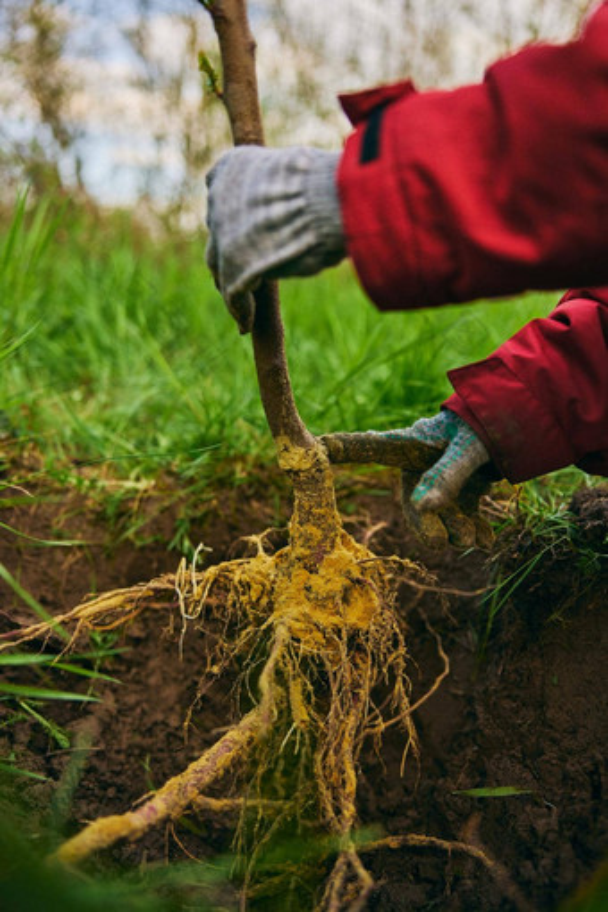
1. Could you check if the gray knit glove at (270, 220) is closer to the camera than 800 millimetres? (yes/no)
yes
2. What's the as-the-crow-flies distance from the yellow root at (167, 794) to the gray knit glove at (270, 220)? In millimeters, please. Reply in plain English.
A string stretched from the yellow root at (167, 794) to the gray knit glove at (270, 220) would measure 382 millimetres.
3. how far away is the yellow root at (167, 794) from the camera in this shot
In millimeters, please. Reply in plain English.
In camera coordinates, the yellow root at (167, 794) has a depth of 731 millimetres.
